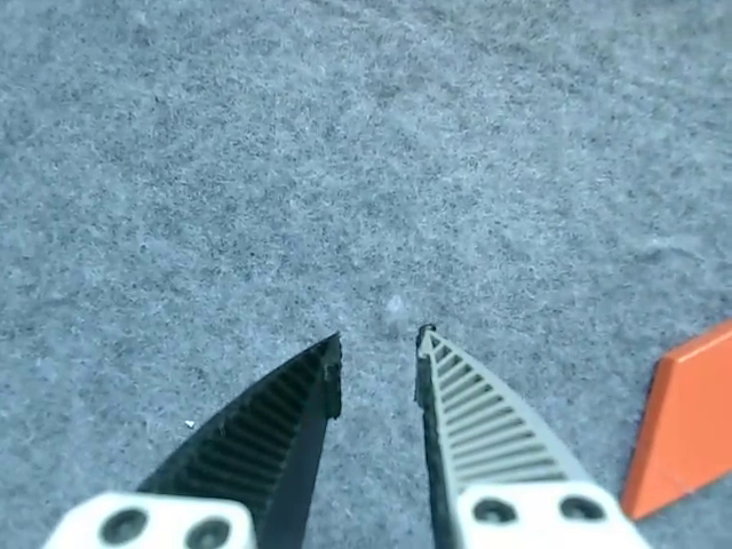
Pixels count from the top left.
depth from camera for the point at 16,399
A rough figure will do.
0.17 m.
Has the point at 347,36 got more than 0.071 m of space between it and the camera? (Y/N)
Y.
Calculate the distance from the point at 347,36 to the point at 238,288. A rough figure will do.
0.09 m.
Based on this photo, what's the distance between the point at 542,138 and the point at 40,58? A rough figure will do.
0.17 m.
How far does the point at 137,87 sit from the point at 595,360? A rough figure will do.
0.17 m.
